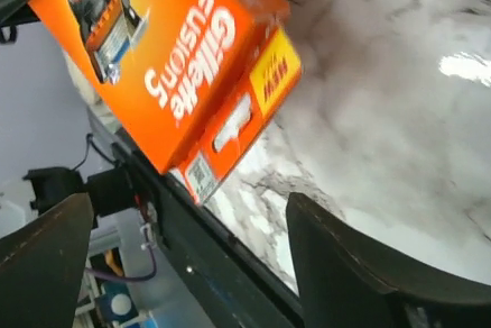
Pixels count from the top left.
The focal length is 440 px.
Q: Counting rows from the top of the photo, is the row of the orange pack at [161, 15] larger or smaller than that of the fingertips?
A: The row number is smaller for the orange pack at [161, 15].
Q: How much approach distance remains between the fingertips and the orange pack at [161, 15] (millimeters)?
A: 77 millimeters from the fingertips.
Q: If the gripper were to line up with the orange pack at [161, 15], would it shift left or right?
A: Looks like left.
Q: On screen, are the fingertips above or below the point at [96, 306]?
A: In the photo, the fingertips are above the point at [96, 306].
